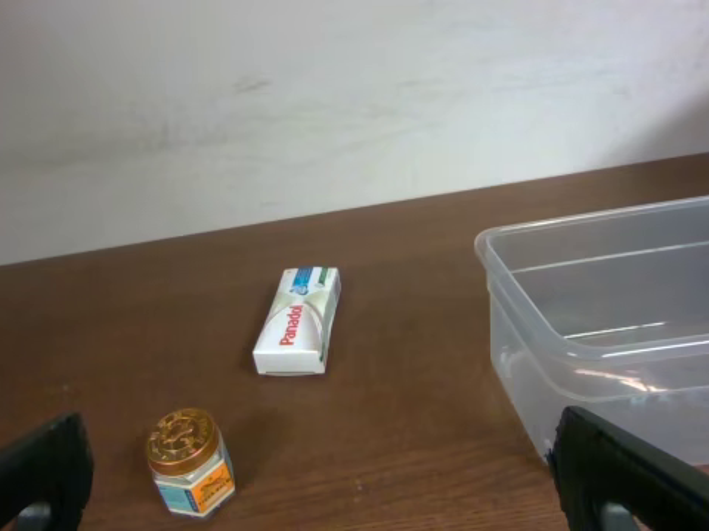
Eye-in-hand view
> If you had to nudge the jar into the gripper's reach, which direction, left or right, in the camera frame would you nudge it?
A: left B: right
B: right
> Hand placement for shoving the jar toward the gripper: right or left side of it, from the camera's view?
A: right B: left
B: left
